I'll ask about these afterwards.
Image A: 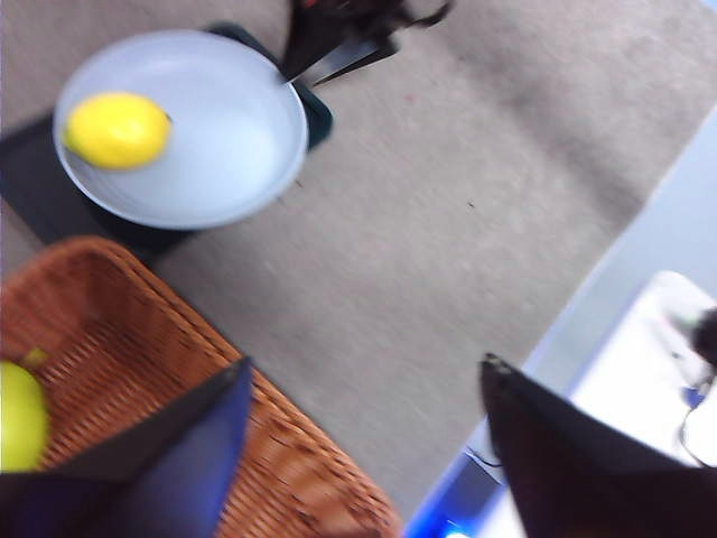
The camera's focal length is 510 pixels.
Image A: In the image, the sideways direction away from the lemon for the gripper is right.
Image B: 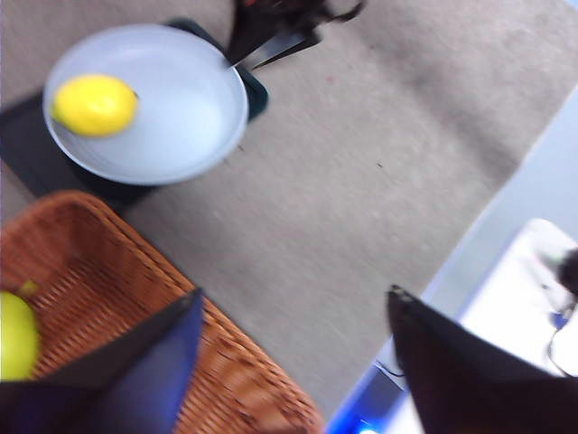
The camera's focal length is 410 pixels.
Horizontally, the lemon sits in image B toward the left.
